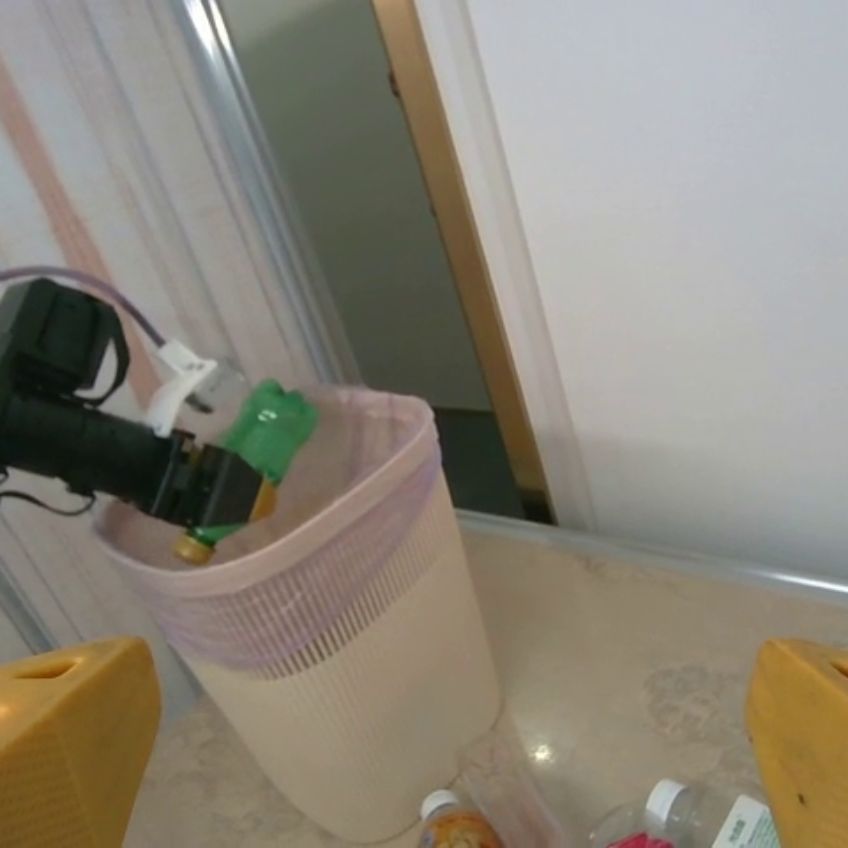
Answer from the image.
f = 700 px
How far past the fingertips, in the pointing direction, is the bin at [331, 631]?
28.7 cm
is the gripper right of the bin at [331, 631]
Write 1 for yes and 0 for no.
1
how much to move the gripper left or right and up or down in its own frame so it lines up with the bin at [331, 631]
8.2 cm to the left, 26.8 cm down
